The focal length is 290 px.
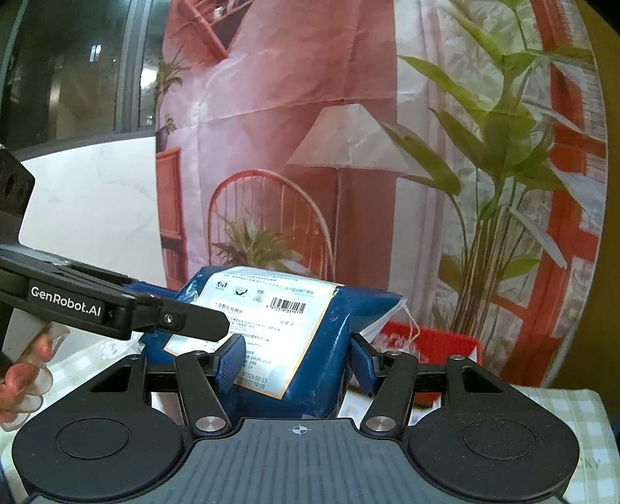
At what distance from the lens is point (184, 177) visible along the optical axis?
0.80 meters

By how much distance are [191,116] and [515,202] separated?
82.8cm

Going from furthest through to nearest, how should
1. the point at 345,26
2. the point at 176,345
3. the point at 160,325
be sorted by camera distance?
the point at 345,26, the point at 176,345, the point at 160,325

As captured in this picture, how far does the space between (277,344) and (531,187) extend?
17.97 inches

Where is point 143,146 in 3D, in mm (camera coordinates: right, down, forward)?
(-616, -499, 967)

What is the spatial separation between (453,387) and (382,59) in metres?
0.53

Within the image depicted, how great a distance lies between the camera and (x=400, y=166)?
17.47 inches

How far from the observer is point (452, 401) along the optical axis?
0.06 m

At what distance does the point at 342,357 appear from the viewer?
131 millimetres

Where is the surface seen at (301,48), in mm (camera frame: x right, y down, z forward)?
(8, -462, 473)

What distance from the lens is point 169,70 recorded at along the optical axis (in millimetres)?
739

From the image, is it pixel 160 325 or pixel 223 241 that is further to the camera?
pixel 223 241

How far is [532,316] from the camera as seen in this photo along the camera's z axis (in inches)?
14.75

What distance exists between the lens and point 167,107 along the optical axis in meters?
0.78

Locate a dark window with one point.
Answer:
(78, 70)

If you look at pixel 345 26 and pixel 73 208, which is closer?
pixel 345 26

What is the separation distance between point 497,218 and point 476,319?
194 mm

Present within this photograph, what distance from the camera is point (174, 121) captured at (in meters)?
0.77
